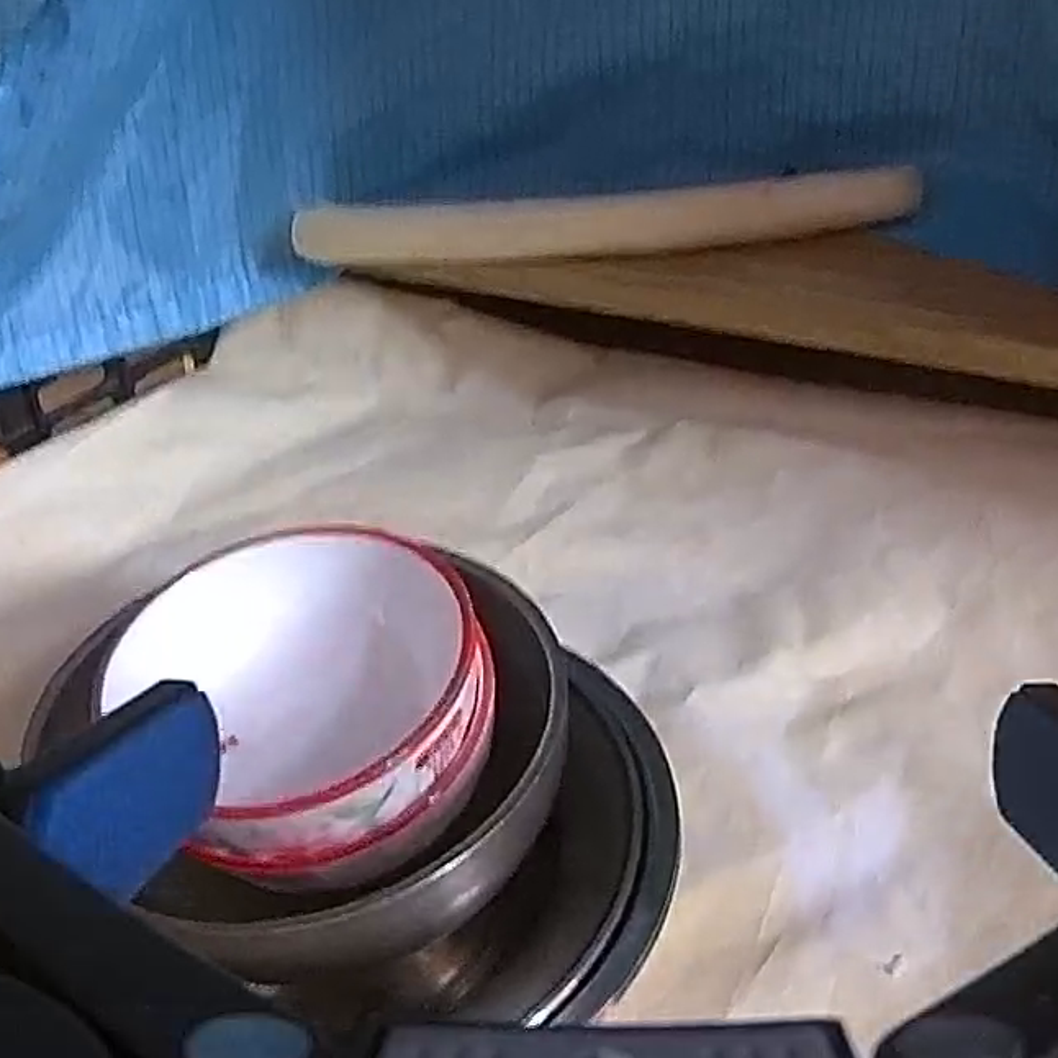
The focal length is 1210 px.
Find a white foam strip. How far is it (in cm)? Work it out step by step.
Pixel: (606, 230)
Endpoints: (292, 244), (919, 200)
Span in the image = √((919 - 292)² + (244 - 200)²) = 629 px
Real span ≈ 24.1 cm
Depth = focal length · real span / span in the image = 1210 · 24.1 / 629 = 46.4 cm
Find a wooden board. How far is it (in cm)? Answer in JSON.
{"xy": [917, 311], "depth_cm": 37.8}
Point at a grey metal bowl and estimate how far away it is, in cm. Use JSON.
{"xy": [503, 857], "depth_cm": 22.5}
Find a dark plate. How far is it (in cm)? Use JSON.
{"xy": [631, 878], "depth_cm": 24.0}
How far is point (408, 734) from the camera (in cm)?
23.4
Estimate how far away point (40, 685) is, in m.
0.339
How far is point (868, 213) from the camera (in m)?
0.424
